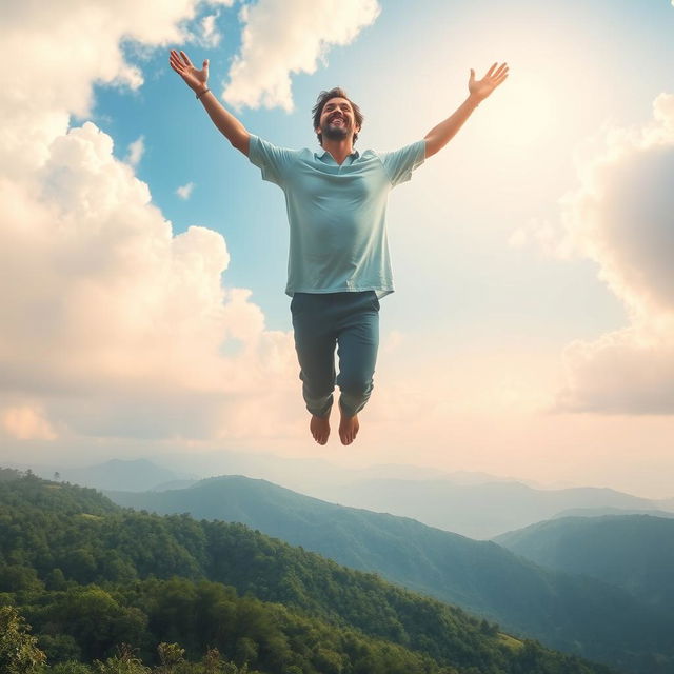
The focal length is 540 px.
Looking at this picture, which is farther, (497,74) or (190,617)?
(190,617)

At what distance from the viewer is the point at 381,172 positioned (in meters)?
4.75

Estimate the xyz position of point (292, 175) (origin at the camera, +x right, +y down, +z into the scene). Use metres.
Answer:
(-0.38, -1.39, 4.63)

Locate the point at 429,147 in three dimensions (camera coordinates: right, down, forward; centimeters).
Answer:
(86, -177, 504)

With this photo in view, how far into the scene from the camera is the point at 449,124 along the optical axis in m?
5.12

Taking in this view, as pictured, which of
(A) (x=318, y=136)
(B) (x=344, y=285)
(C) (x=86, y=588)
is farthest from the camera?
(C) (x=86, y=588)

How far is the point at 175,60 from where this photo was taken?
471 centimetres

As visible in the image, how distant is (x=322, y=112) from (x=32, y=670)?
4526 centimetres

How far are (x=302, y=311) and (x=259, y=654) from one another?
73.4 m

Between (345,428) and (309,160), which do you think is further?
(345,428)

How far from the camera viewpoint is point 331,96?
5000mm

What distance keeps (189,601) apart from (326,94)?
7587 centimetres

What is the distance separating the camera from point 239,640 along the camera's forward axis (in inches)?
2594

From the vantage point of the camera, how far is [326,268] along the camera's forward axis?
4371 mm

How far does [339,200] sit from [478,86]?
1.96 metres

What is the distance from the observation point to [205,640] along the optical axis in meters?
68.3

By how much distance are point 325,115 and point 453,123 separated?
1262mm

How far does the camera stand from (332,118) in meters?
4.74

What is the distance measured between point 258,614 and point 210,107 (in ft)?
251

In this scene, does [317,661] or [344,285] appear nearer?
[344,285]

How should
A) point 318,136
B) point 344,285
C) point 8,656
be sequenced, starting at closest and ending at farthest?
point 344,285 → point 318,136 → point 8,656

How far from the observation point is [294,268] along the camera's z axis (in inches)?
177

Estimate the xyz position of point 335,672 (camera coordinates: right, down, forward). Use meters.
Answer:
(-0.20, 41.77, 67.06)
